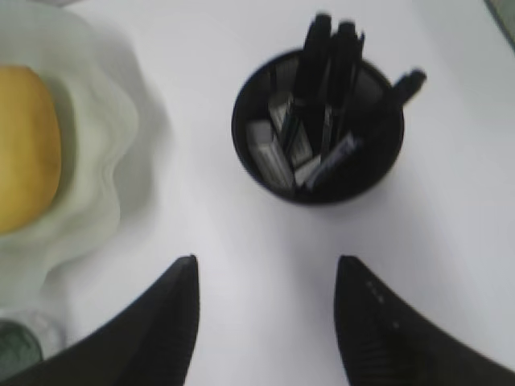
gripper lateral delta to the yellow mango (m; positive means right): -0.150
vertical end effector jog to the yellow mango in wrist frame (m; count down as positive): -0.011
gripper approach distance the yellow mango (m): 0.150
